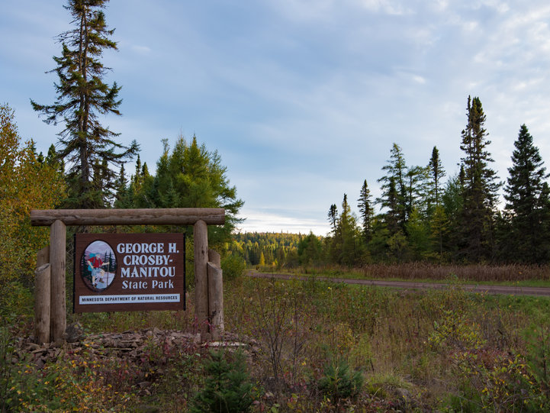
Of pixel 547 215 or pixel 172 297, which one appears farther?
pixel 547 215

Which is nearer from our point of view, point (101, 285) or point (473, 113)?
point (101, 285)

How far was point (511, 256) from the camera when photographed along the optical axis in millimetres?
31431

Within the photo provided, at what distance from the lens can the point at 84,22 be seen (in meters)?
22.3

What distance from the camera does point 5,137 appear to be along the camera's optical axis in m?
14.9

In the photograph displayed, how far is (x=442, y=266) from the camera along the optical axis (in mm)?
22130

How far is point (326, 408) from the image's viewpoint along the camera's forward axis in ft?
14.2

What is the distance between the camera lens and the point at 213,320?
6619 millimetres

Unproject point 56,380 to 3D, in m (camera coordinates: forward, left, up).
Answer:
(4.31, 2.43, -1.94)

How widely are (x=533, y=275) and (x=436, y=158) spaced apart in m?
39.3

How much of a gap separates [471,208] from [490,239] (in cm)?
324

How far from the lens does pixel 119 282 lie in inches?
262

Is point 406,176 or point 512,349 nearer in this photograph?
point 512,349

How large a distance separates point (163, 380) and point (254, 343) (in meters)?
1.71

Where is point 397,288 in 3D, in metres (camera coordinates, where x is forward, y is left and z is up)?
(15.43, -4.79, -3.21)

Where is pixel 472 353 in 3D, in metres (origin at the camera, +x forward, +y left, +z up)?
(4.72, -2.37, -1.77)

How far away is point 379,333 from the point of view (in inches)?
338

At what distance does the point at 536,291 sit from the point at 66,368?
48.9 feet

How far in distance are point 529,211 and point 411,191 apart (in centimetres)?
1565

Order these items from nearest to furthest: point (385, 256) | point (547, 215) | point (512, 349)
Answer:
point (512, 349) → point (547, 215) → point (385, 256)

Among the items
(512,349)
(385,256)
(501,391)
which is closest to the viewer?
(501,391)

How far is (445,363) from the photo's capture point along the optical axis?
652 centimetres

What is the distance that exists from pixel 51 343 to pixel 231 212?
27.1 metres
